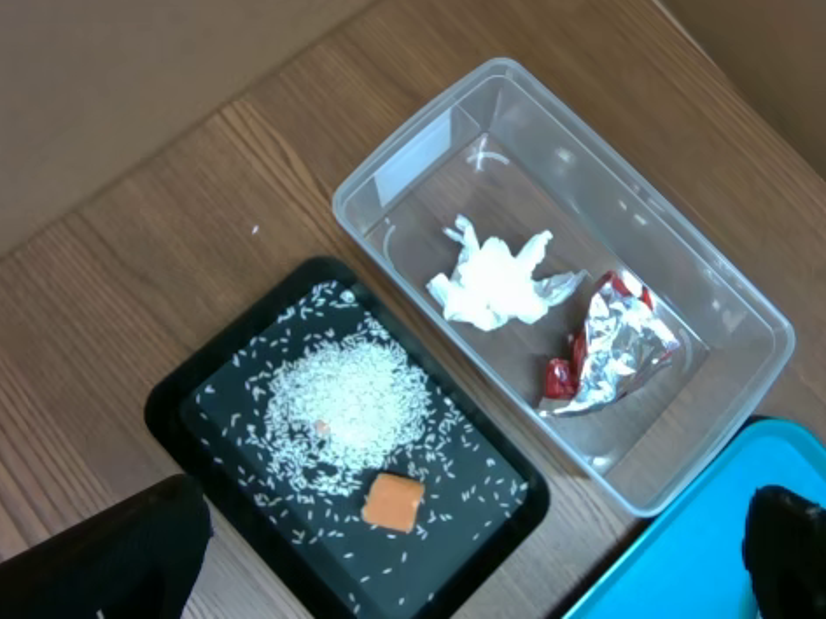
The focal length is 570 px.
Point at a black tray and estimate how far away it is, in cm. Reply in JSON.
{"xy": [427, 567], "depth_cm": 44.7}
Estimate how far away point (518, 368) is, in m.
0.485
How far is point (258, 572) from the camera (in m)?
0.433
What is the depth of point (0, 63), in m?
0.332
